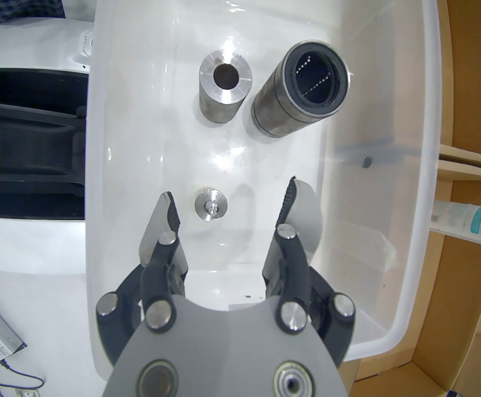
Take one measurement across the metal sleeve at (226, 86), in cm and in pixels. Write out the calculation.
True span ≈ 3.7 cm
Edges: (199, 86), (251, 86)
Apparent span = 251 - 199 = 52 px
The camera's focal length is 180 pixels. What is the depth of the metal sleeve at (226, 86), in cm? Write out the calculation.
Depth = focal length * true span / apparent span = 180 * 3.7 / 52 = 12.8 cm
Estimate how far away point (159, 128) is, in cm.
16.8
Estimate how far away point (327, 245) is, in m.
0.195
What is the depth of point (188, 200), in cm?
18.0
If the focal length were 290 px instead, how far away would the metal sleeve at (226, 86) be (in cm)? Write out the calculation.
Depth = focal length * true span / apparent span = 290 * 3.7 / 52 = 20.6 cm
